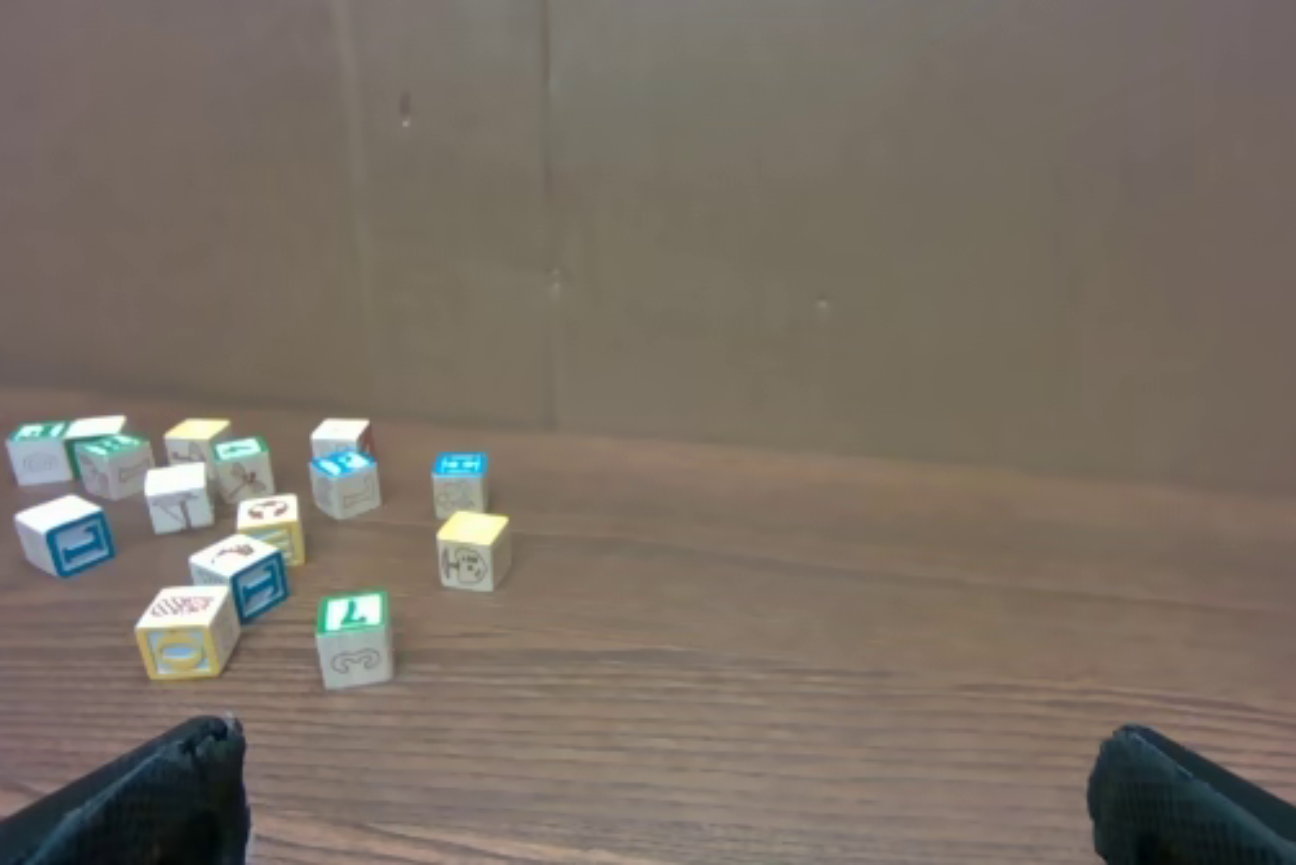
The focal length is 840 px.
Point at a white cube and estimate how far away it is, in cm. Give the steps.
Position in the image: (174, 486)
Opposite edges: (172, 465), (184, 529)
Span in the image = √((184 - 172)² + (529 - 465)²) = 65 px
Real span ≈ 3.8 cm
Depth = focal length × real span / span in the image = 840 × 3.8 / 65 = 49.1 cm
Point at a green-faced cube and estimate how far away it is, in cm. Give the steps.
Position in the image: (352, 626)
Opposite edges: (347, 594), (362, 683)
Span in the image = √((362 - 347)² + (683 - 594)²) = 90 px
Real span ≈ 4.1 cm
Depth = focal length × real span / span in the image = 840 × 4.1 / 90 = 38.3 cm
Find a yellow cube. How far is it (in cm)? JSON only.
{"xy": [267, 515], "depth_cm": 45.3}
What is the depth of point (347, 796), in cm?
32.2
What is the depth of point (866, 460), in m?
0.624
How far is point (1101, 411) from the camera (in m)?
0.600
